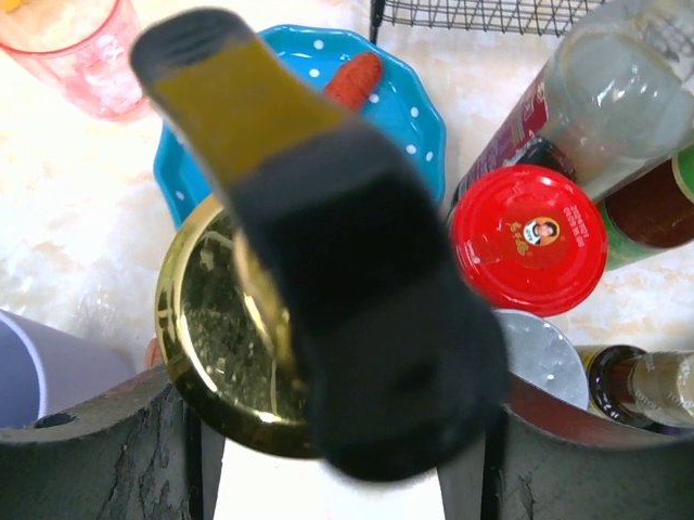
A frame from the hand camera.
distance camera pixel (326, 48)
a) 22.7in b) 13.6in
b
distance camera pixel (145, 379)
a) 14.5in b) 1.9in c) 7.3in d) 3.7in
d
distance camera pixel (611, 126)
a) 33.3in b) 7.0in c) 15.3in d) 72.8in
b
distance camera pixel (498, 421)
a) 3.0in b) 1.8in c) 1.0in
a
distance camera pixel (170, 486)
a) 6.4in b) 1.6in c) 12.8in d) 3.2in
d
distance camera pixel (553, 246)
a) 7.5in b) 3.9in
a
